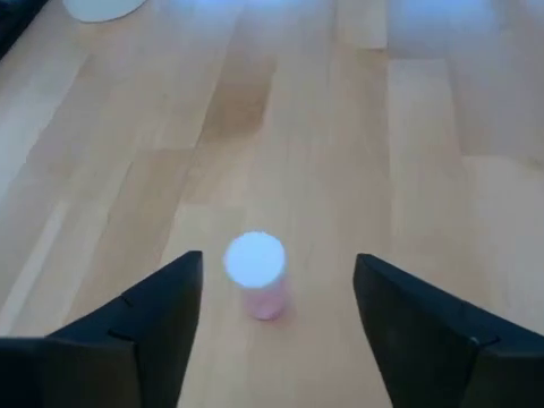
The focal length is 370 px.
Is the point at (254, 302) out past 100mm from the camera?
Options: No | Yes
Yes

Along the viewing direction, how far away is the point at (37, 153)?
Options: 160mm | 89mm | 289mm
289mm

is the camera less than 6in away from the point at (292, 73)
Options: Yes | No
No

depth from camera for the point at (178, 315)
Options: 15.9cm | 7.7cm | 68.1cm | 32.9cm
7.7cm

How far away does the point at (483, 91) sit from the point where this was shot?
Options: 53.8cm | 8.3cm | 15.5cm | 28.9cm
28.9cm

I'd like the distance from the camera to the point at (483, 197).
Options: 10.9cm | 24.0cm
24.0cm

